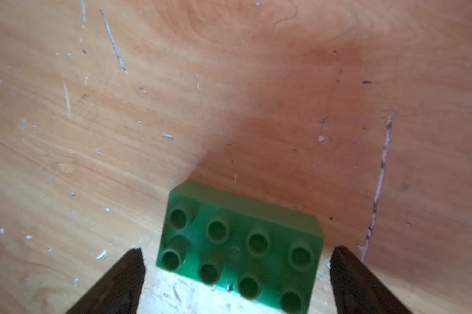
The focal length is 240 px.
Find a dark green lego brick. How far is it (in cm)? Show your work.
Location: (244, 244)
Opposite edges: (163, 225), (316, 268)
Span in the image = sqrt((316 - 163)^2 + (268 - 225)^2) = 159 px
Physical span ≈ 6.2 cm
Distance = focal length * physical span / span in the image = 240 * 6.2 / 159 = 9.4 cm
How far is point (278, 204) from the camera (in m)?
0.110
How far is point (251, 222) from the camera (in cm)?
9.2
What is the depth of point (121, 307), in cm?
8.3
